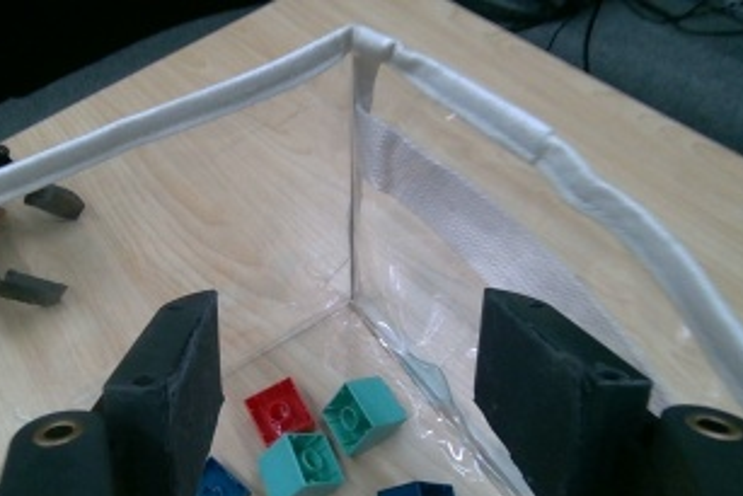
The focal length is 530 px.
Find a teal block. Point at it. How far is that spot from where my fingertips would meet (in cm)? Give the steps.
Where the fingertips would meet: at (345, 321), depth ≈ 11.2 cm
Teal block: at (298, 465), depth ≈ 28.4 cm
Forward = object depth - fingertip depth = 28.4 - 11.2 = 17.2 cm
Right of the fingertips ≈ -1.2 cm
Down from the fingertips ≈ 8.8 cm
Distance = √(forward² + right² + down²) = √(17.2² + (-1.2)² + 8.8²) = 19.4 cm
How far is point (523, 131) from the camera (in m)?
0.155
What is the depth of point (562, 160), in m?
0.149
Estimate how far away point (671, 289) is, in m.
0.131
